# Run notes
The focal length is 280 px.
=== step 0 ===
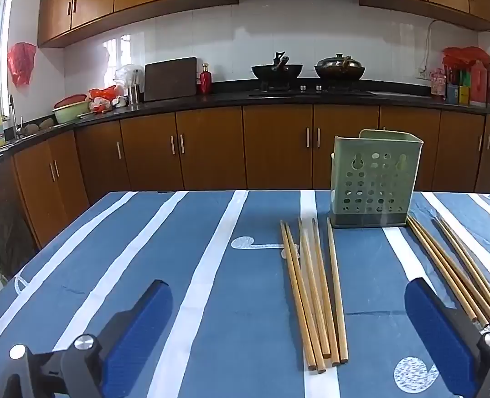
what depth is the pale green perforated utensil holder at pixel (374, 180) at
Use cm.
Depth: 38.4 centimetres.
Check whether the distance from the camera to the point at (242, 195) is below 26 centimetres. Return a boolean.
false
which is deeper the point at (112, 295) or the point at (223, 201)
It's the point at (223, 201).
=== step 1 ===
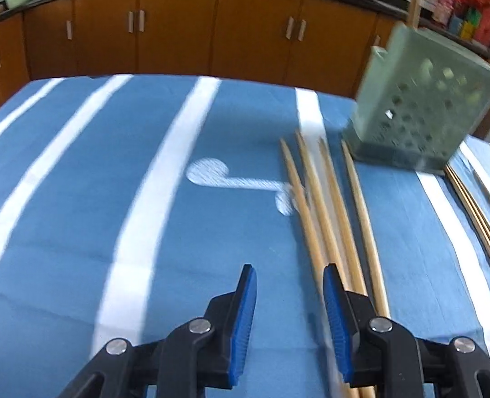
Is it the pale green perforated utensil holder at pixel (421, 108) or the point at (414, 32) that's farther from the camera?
Farther: the pale green perforated utensil holder at pixel (421, 108)
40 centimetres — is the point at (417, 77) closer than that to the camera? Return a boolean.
true
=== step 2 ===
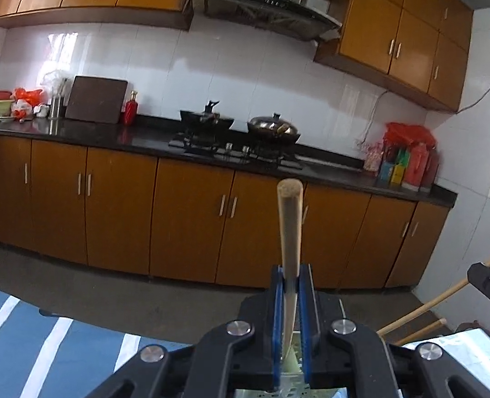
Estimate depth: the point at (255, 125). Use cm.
About 156.9 centimetres.
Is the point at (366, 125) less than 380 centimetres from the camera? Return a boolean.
true
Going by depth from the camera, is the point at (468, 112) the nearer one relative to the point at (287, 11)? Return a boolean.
false
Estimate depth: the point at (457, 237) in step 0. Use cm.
The point at (457, 237) in step 0 sits about 35.3 centimetres away.
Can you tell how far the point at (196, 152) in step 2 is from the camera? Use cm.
Close to 138.4 centimetres.
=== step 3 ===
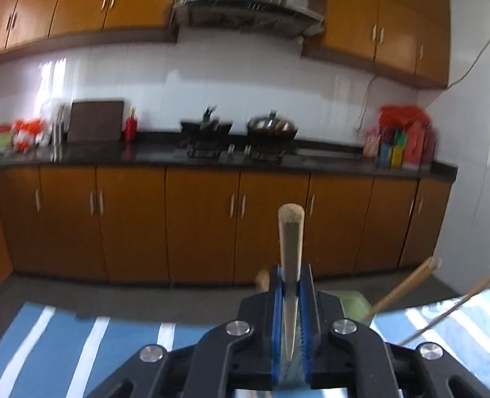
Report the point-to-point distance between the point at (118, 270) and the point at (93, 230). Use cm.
The distance is about 27.6 centimetres.
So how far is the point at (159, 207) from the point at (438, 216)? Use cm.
About 191.7 centimetres.
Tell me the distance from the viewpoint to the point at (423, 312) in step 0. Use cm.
That's 8.2 centimetres.
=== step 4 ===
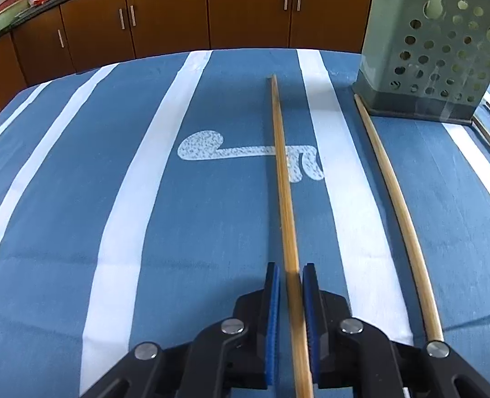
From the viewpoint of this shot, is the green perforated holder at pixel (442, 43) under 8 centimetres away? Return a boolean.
false
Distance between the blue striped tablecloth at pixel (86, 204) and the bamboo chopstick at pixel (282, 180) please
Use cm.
Estimated: 13.3 centimetres.
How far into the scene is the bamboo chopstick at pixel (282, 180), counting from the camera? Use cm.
16.9 centimetres or so.
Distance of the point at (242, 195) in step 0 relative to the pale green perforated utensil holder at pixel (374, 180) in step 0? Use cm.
Roughly 26.7 centimetres.
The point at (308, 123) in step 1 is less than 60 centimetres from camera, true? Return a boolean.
true
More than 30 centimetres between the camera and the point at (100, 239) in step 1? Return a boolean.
false
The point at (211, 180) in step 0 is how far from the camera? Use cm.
Somewhere near 167.1 centimetres.
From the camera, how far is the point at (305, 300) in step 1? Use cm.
Looks like 16.2 centimetres.
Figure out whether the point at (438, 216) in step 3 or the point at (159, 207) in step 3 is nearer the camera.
The point at (159, 207) in step 3 is closer to the camera.
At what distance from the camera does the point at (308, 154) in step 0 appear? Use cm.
Around 154.8 centimetres.
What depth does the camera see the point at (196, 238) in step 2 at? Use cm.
It's 147.2 centimetres away.
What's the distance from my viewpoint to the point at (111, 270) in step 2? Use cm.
Maybe 152.4 centimetres.
